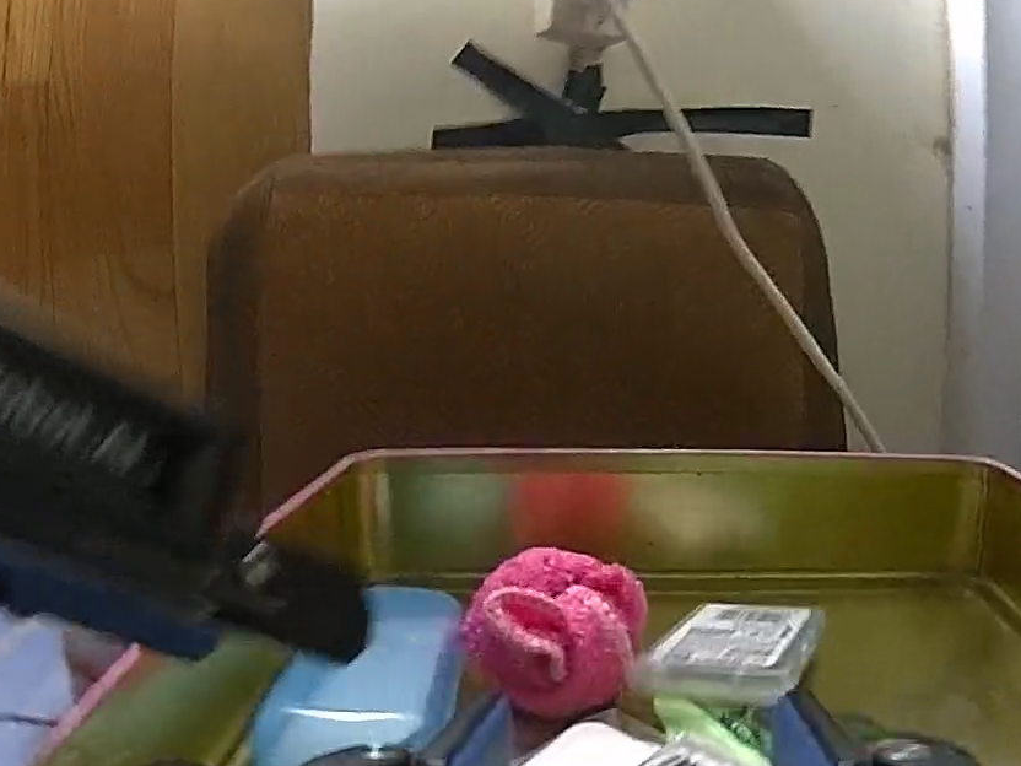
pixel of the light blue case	(355, 690)
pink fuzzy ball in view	yes
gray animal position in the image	gray animal not found
